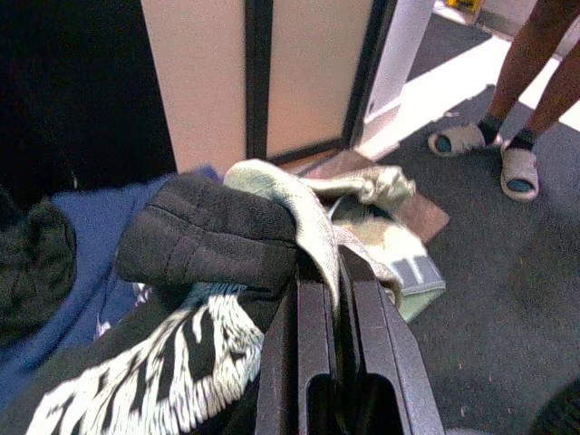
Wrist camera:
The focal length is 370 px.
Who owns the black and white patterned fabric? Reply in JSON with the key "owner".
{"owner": "can't tell from the photo"}
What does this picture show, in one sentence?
A gripper holds a pale piece of fabric above a pile of clothes and cloth, while someone in slide sandals stands nearby on a dark floor.
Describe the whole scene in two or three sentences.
Dark, blue and black-and-white patterned fabrics are heaped on the left, with a pale cloth caught at the gripper in the middle. Behind them are light panels with black edges. At the upper right, a person's lower legs are visible, with dark socks and light slide sandals on a dark grey floor.
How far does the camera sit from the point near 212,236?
0.105 meters
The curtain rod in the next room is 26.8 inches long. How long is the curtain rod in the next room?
The curtain rod is 26.8 inches long.
